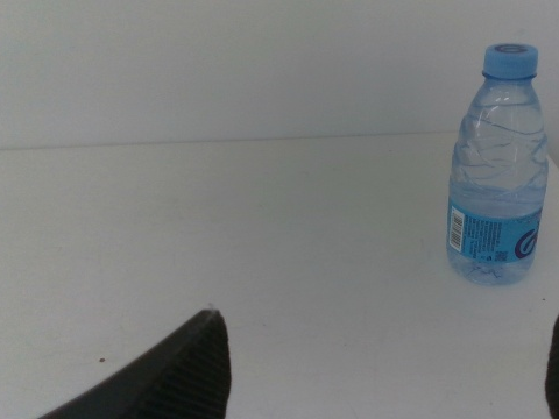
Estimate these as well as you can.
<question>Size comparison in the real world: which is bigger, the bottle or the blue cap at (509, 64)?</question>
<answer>The bottle.</answer>
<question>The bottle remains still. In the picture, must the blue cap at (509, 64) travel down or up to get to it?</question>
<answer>Down.</answer>
